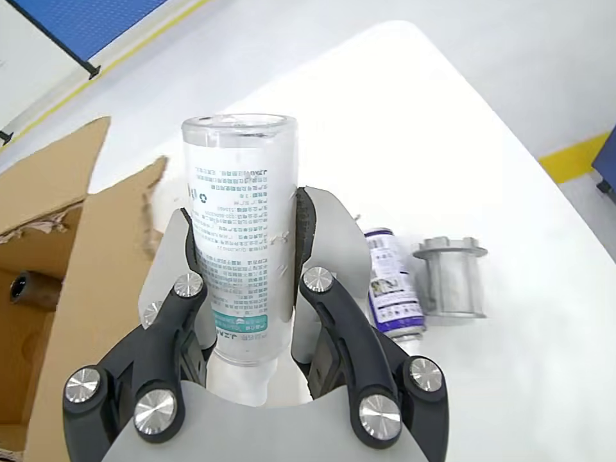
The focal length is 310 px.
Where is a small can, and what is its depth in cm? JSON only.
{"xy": [392, 285], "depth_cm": 26.1}
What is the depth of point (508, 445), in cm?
21.2
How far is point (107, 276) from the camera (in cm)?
25.5
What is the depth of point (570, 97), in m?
0.934
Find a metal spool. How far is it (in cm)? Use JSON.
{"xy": [452, 278], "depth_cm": 25.1}
